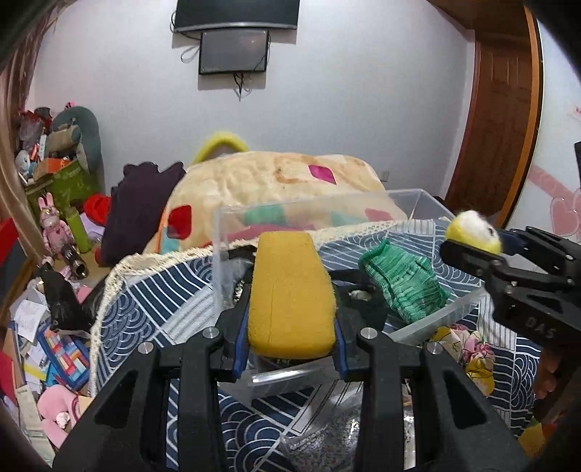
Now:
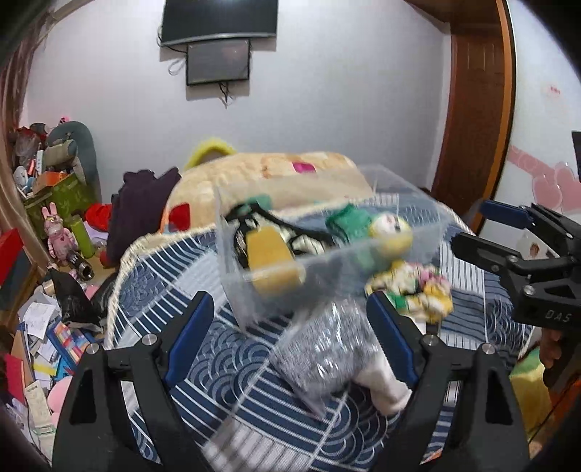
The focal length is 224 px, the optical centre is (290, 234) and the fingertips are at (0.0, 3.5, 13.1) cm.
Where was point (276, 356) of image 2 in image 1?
[289, 449]
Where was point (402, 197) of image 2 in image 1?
[438, 226]
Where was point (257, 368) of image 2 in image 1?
[264, 449]
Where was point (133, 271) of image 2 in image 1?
[115, 300]
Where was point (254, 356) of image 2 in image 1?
[261, 435]
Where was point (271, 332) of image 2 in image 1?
[282, 410]
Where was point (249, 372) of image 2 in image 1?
[255, 451]
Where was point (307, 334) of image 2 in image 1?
[330, 431]
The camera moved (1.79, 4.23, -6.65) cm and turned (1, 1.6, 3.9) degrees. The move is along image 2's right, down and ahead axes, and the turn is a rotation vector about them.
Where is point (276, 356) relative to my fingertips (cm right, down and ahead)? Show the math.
In image 1: (289, 449)
Lens distortion: too large to triangulate
Estimated depth ~ 17.5 cm
Right of the camera ~ -1.3 cm
Down from the camera ~ 10.7 cm
Offset = (right, down, depth) - fingertips = (-1.3, 10.7, 17.5) - (0.0, 3.5, 13.1) = (-1.3, 7.2, 4.4) cm
Would the fingertips close on that exact spot? no
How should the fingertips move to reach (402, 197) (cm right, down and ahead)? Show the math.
In image 1: (438, 226)
Lens distortion: too large to triangulate
Estimated depth ~ 29.2 cm
Right of the camera ~ 16.1 cm
Down from the camera ~ -5.4 cm
Offset = (right, down, depth) - fingertips = (16.1, -5.4, 29.2) - (0.0, 3.5, 13.1) = (16.1, -8.9, 16.1) cm
Would the fingertips close on that exact spot? no
